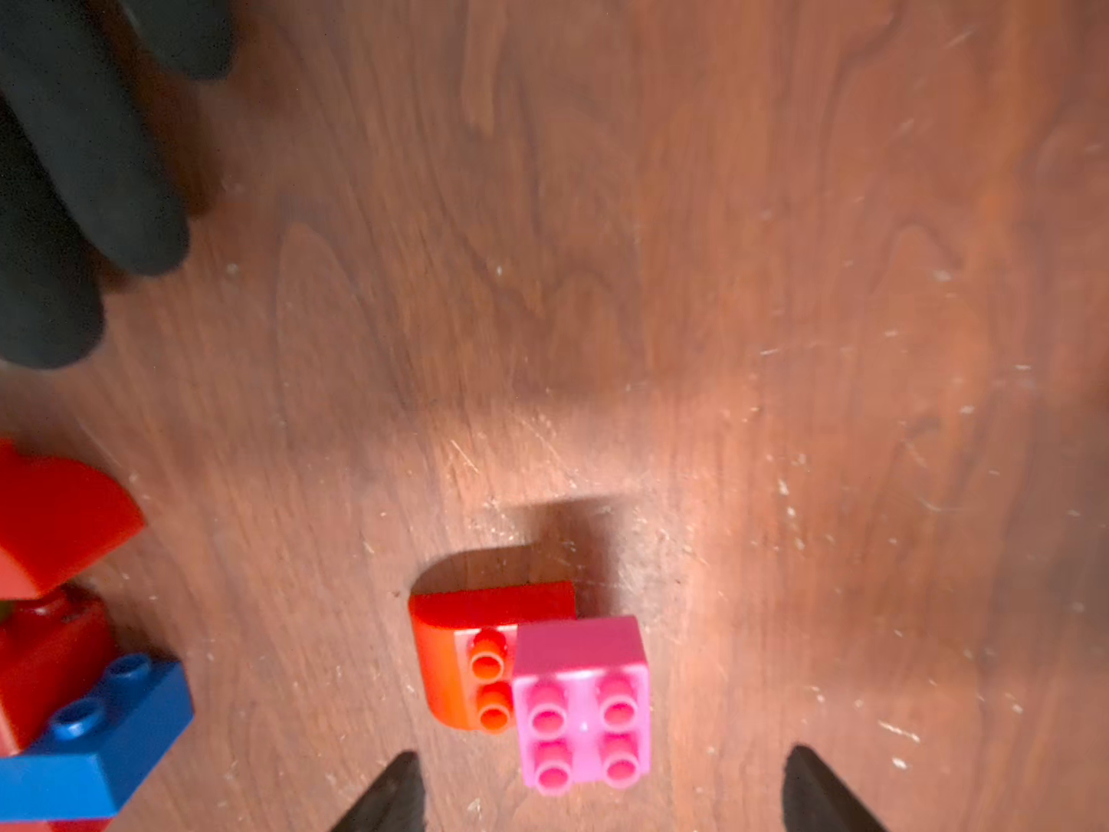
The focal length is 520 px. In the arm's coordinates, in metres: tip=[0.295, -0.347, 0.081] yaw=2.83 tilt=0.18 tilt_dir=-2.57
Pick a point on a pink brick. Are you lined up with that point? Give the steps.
Pink brick: at (583, 700)
Spot straight below the gripper: (593, 644)
Gap right in the picture ≈ -0.003 m
Gap up in the picture ≈ -0.010 m
Picture right, in the arm's axes = (cos(yaw), sin(yaw)) = (cos(2.83), sin(2.83)) = (-0.952, 0.307)
Picture up, in the arm's axes = (-sin(yaw), cos(yaw)) = (-0.307, -0.952)
Move = gap right * picture right + gap up * picture up = -0.003 * (-0.952, 0.307) + (-0.010) * (-0.307, -0.952) = (0.006, 0.009) m
Target = tip + move = (0.295, -0.347) + (0.006, 0.009) = (0.301, -0.338) m
Distance to move = sqrt(0.006^2 + 0.009^2) = 0.011 m
Lined up (within 0.02 m)? 0.011 < 0.02, so yes
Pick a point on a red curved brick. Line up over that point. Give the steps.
Red curved brick: at (449, 637)
Spot straight below the gripper: (593, 644)
Gap right in the picture ≈ -0.038 m
Gap up in the picture ≈ -0.006 m
Picture right, in the arm's axes = (cos(yaw), sin(yaw)) = (cos(2.83), sin(2.83)) = (-0.952, 0.307)
Picture up, in the arm's axes = (-sin(yaw), cos(yaw)) = (-0.307, -0.952)
Move = gap right * picture right + gap up * picture up = -0.038 * (-0.952, 0.307) + (-0.006) * (-0.307, -0.952) = (0.038, -0.006) m
Target = tip + move = (0.295, -0.347) + (0.038, -0.006) = (0.333, -0.353) m
Distance to move = sqrt(0.038^2 + (-0.006)^2) = 0.038 m
Already lined up (within 0.02 m)? 0.038 >= 0.02, so no
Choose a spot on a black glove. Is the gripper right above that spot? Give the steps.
Black glove: at (3, 200)
Spot straight below the gripper: (593, 644)
Gap right in the picture ≈ -0.111 m
Gap up in the picture ≈ 0.093 m
Picture right, in the arm's axes = (cos(yaw), sin(yaw)) = (cos(2.83), sin(2.83)) = (-0.952, 0.307)
Picture up, in the arm's axes = (-sin(yaw), cos(yaw)) = (-0.307, -0.952)
Move = gap right * picture right + gap up * picture up = -0.111 * (-0.952, 0.307) + 0.093 * (-0.307, -0.952) = (0.077, -0.123) m
Target = tip + move = (0.295, -0.347) + (0.077, -0.123) = (0.372, -0.470) m
Distance to move = sqrt(0.077^2 + (-0.123)^2) = 0.145 m
Lined up (within 0.02 m)? 0.145 >= 0.02, so no
